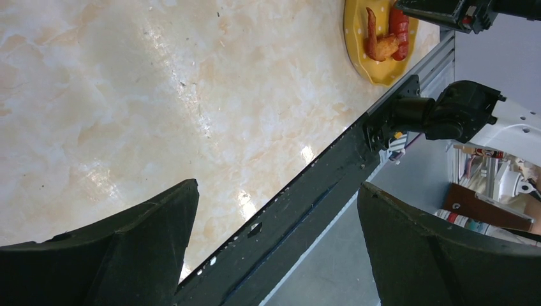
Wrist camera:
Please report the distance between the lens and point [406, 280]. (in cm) 9.3
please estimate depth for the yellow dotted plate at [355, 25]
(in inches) 15.1
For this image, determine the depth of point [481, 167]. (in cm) 118.5
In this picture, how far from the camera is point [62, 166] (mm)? 204
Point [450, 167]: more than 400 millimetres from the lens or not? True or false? true
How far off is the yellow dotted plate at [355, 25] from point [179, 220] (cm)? 36.8
